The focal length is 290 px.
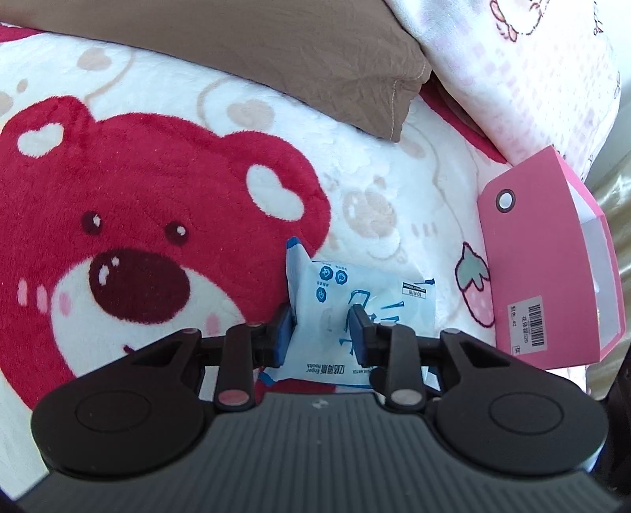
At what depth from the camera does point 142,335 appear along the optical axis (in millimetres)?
122

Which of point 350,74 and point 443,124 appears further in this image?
point 443,124

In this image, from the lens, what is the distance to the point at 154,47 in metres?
0.160

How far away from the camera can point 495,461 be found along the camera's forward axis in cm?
3.7

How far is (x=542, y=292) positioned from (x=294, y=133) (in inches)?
9.74

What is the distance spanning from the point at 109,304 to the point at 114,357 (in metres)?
0.027

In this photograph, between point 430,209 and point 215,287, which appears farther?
point 430,209

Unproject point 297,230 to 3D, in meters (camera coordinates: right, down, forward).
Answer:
(-0.013, -0.008, 0.184)

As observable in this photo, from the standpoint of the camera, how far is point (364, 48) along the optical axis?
18.7cm

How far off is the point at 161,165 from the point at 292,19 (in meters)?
0.134

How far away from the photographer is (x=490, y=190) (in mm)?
276

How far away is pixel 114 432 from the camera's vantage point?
4.2cm

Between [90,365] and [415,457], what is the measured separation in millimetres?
146

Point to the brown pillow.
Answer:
(245, 51)

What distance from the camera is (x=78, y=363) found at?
0.100 m

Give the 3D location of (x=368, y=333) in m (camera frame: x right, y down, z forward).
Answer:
(0.019, 0.034, 0.107)

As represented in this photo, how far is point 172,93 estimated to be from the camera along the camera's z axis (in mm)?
166

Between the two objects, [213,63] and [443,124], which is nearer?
[213,63]
